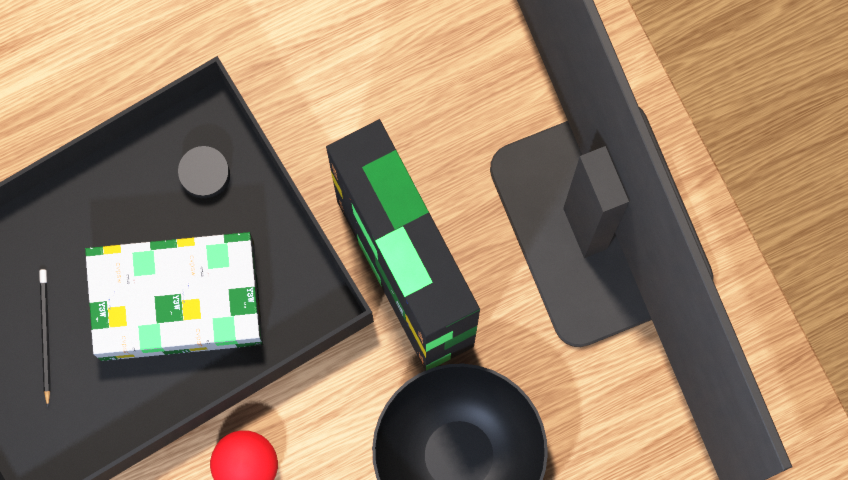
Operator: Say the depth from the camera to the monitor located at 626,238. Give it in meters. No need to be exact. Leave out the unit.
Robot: 2.3
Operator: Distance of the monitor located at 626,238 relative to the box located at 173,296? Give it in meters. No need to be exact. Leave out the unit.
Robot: 0.5
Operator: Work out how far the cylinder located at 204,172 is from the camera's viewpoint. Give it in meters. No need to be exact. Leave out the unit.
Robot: 2.4
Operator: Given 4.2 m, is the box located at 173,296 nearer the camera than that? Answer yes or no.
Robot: Yes.
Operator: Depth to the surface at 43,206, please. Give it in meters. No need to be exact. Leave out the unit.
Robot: 2.5
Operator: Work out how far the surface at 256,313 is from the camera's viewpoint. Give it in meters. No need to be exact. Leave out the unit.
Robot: 2.4
